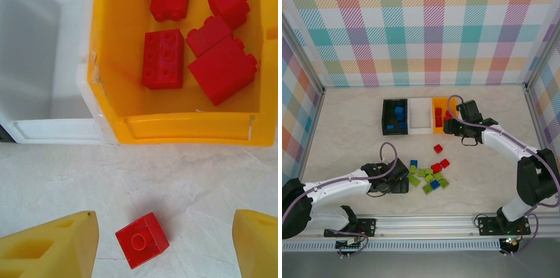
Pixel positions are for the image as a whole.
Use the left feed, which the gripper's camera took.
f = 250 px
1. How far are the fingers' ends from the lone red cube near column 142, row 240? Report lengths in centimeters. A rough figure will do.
Approximately 12 cm.
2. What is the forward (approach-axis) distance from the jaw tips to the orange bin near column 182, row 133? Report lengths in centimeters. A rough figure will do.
Roughly 10 cm.
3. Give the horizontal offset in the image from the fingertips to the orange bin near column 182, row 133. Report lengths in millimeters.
About 15 mm to the right.
